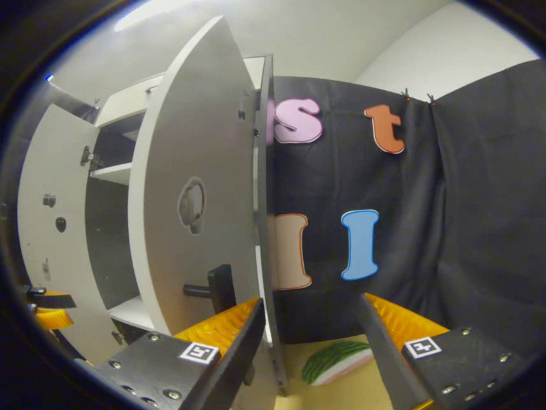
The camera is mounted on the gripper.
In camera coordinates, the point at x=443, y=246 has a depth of 26.5 inches.
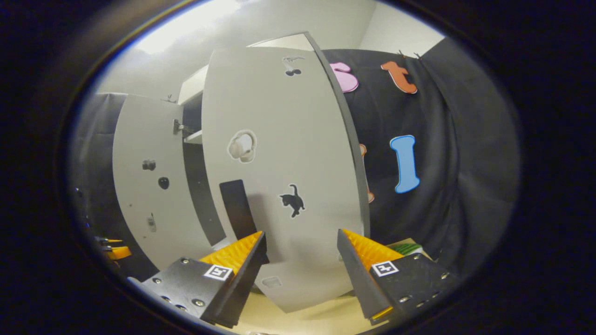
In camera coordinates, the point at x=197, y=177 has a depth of 17.0 inches.
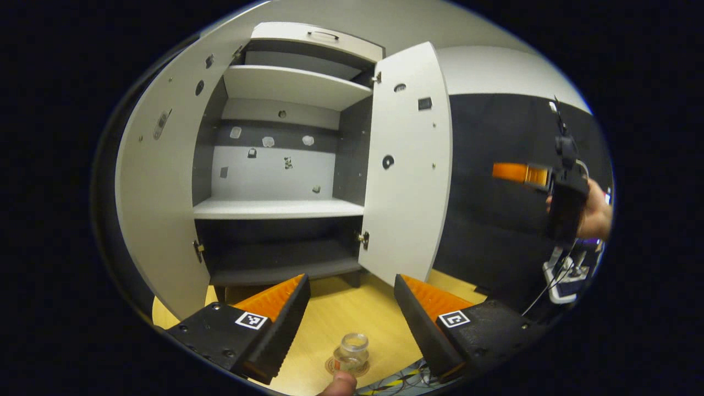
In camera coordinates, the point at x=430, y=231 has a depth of 12.3 inches.
